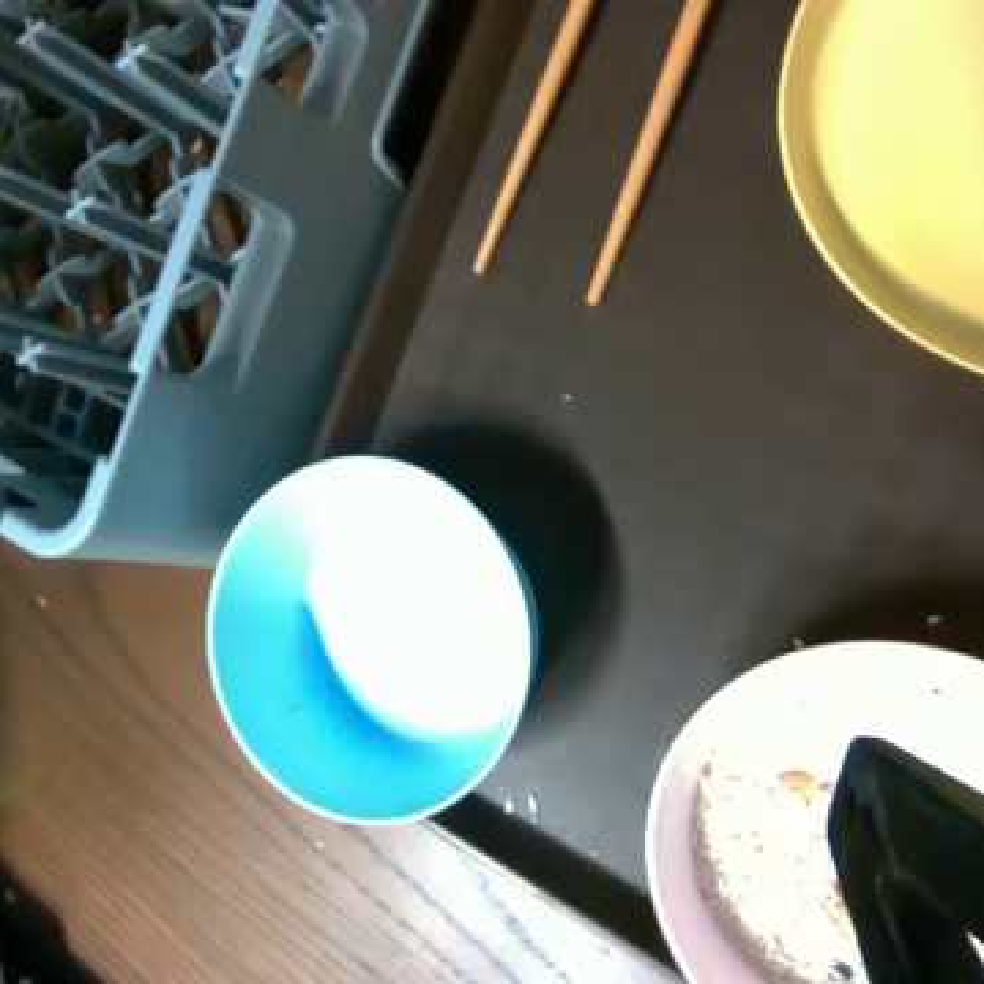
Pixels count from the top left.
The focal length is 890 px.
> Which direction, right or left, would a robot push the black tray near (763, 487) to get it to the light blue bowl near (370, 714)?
left
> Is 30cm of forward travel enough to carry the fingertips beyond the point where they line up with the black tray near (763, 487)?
yep
